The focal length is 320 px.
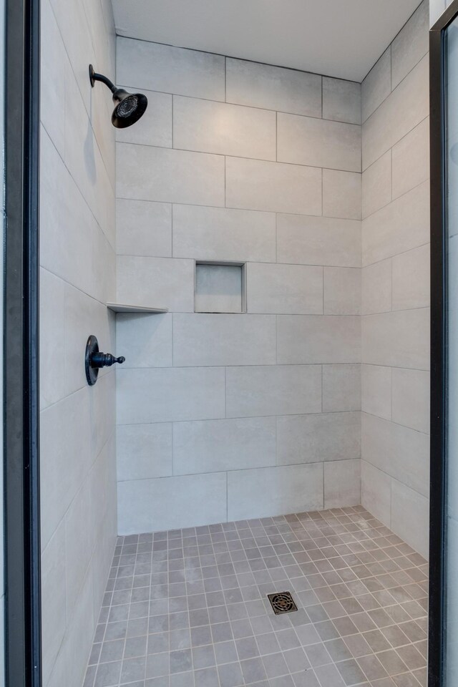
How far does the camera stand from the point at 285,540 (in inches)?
63.6

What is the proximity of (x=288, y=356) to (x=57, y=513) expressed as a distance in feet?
4.50

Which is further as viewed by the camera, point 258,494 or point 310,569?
point 258,494

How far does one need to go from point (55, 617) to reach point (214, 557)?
898mm

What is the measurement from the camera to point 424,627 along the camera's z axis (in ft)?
3.68

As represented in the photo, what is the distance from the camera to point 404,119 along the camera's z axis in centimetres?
162

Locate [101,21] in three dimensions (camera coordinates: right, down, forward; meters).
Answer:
(-0.51, -1.31, 1.29)

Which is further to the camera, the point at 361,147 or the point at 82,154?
the point at 361,147

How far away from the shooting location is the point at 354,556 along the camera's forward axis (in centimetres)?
150

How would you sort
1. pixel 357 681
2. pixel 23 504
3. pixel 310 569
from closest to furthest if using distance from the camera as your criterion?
1. pixel 23 504
2. pixel 357 681
3. pixel 310 569

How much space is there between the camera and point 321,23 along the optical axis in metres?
1.60

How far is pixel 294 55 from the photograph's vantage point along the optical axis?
5.79 ft

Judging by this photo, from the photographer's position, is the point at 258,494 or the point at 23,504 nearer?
the point at 23,504

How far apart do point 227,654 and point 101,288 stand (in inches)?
52.9

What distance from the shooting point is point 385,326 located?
5.77 feet

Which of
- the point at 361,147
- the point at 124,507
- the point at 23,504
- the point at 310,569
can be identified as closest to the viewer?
the point at 23,504

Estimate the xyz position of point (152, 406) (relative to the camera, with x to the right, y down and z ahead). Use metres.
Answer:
(-0.40, 0.33, 1.69)

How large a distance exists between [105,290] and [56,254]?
610 millimetres

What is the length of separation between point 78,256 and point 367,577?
1.68 m

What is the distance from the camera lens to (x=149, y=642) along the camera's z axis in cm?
107

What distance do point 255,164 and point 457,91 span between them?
126cm

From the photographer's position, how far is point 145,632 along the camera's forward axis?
1105mm

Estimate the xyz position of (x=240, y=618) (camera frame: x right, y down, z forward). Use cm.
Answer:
(4, 100, 116)
